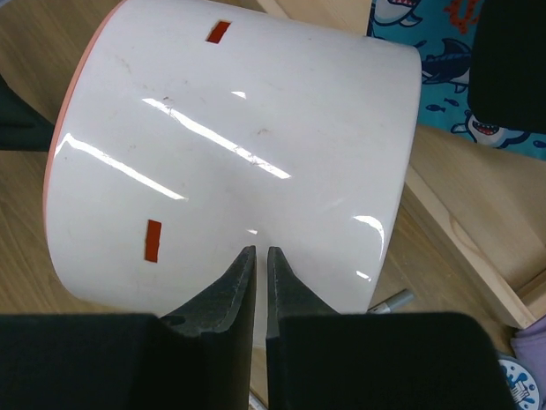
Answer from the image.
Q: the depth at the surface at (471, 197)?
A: 0.386 metres
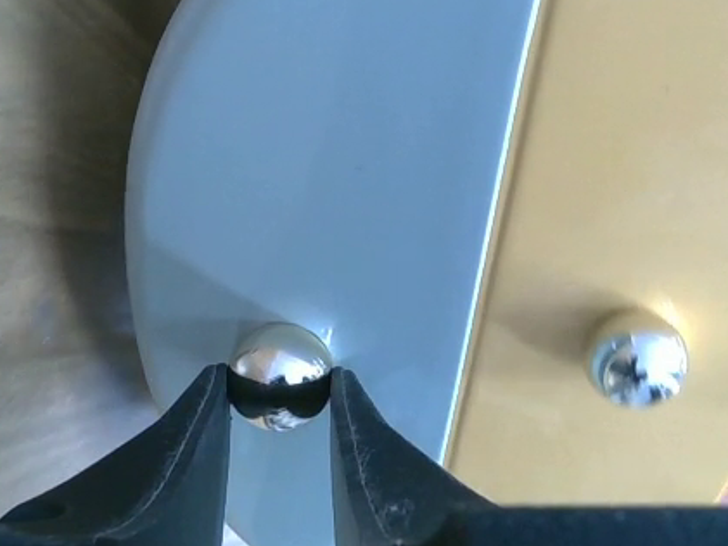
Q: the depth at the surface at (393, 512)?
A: 0.073 metres
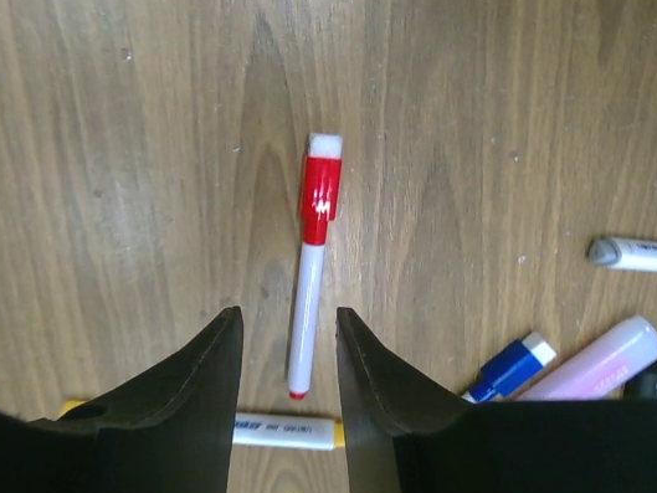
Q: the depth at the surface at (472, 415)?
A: 0.038 metres
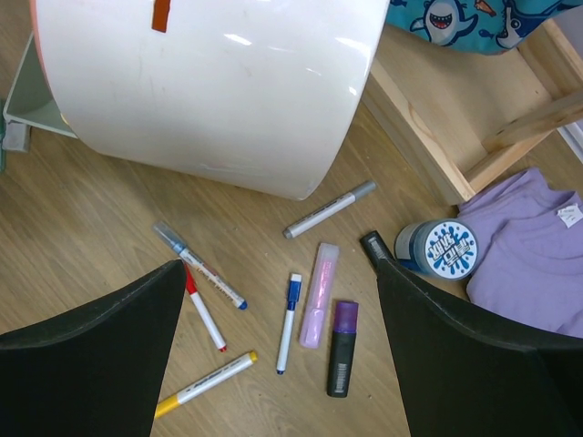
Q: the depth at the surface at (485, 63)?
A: 0.459 metres
